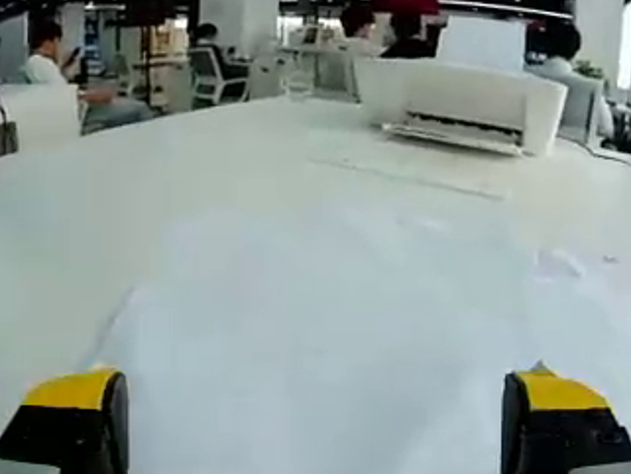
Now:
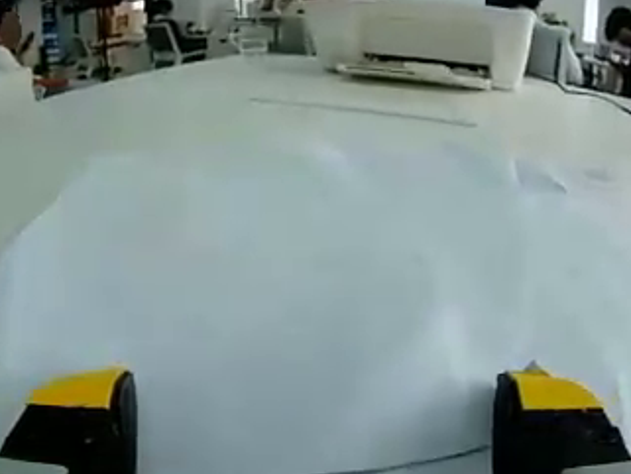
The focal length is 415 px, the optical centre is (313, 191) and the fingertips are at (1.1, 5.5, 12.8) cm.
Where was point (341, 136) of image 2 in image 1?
[380, 205]
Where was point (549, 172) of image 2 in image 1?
[566, 253]
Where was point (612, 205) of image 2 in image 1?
[618, 289]
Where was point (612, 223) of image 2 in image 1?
[615, 306]
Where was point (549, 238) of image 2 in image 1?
[556, 318]
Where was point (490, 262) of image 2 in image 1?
[506, 337]
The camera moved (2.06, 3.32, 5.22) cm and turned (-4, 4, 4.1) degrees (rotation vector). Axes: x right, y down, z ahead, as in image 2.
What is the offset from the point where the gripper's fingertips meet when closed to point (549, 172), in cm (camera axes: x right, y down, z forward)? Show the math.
Match in image 1: (566, 253)
Lens distortion: too large to triangulate
Depth by eye ≈ 29.3 cm
Right of the camera ≈ 18.9 cm
Down from the camera ≈ -1.5 cm
Offset = (right, down, depth) − fingertips = (18.9, -1.5, 29.3) − (1.1, 5.5, 12.8) = (17.8, -7.0, 16.5) cm
Between the fingers? no
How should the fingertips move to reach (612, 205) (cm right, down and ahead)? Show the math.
Match in image 1: (618, 289)
Lens distortion: too large to triangulate
Depth by eye ≈ 23.3 cm
Right of the camera ≈ 20.7 cm
Down from the camera ≈ 1.0 cm
Offset = (right, down, depth) − fingertips = (20.7, 1.0, 23.3) − (1.1, 5.5, 12.8) = (19.6, -4.5, 10.5) cm
Between the fingers? no
